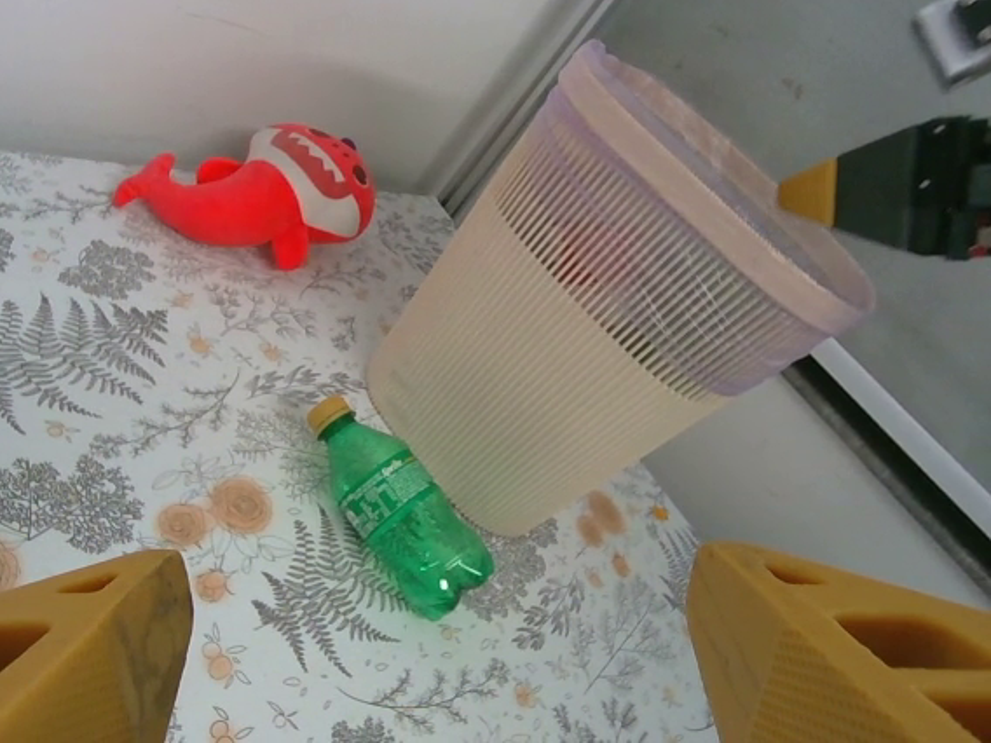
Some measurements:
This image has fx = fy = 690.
Would a finger opening of 3 cm be wide enough for the green bottle?
no
Relative to the red toy located at x=302, y=189, where is the green bottle located at x=388, y=494 along the camera's left/right, up/down and forward/back axes? Measure in cm. No need to be exact. Positive means left and up and forward.
-8, -22, -15
